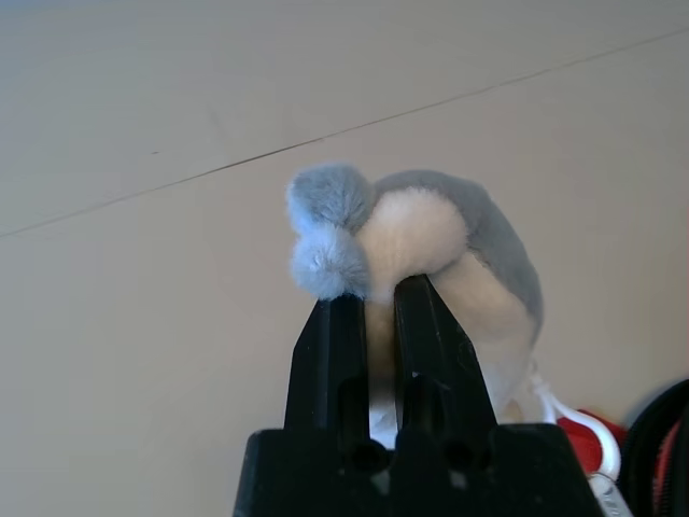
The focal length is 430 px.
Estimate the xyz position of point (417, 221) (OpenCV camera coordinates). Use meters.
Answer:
(0.019, -0.010, 0.110)

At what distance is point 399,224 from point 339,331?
0.109ft

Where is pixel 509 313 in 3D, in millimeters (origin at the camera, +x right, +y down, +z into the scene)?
(44, 14, 114)

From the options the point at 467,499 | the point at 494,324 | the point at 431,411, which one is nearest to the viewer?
the point at 467,499

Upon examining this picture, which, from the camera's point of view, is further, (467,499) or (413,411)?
(413,411)

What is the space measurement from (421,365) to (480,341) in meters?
0.039

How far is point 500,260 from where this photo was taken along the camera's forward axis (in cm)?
12.0

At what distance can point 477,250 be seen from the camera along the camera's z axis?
0.401 feet

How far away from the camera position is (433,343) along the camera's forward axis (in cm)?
8.7

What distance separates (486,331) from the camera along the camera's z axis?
113 mm

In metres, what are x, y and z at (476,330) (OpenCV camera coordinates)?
(0.035, 0.019, 0.113)

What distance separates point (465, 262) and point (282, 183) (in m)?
0.219

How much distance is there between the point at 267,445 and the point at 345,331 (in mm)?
33

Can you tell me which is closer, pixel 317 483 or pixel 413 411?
pixel 317 483

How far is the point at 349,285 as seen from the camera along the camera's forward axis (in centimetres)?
9.9

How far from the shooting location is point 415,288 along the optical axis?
104 mm

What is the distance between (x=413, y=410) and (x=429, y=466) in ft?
0.087

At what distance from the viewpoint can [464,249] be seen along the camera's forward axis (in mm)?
120

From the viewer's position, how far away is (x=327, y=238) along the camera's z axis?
10.0cm

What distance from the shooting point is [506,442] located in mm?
61

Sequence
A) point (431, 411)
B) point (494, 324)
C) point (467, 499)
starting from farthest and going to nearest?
point (494, 324), point (431, 411), point (467, 499)

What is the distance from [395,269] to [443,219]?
0.071 ft

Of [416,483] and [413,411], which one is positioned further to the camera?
[413,411]
